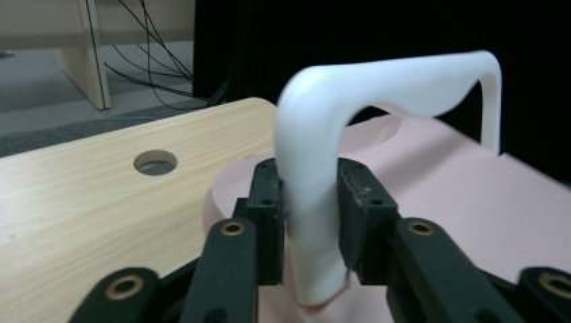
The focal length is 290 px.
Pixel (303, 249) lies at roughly 97 millimetres from the camera.
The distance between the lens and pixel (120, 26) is 1270 millimetres.
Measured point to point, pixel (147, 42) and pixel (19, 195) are 1315 millimetres apart.
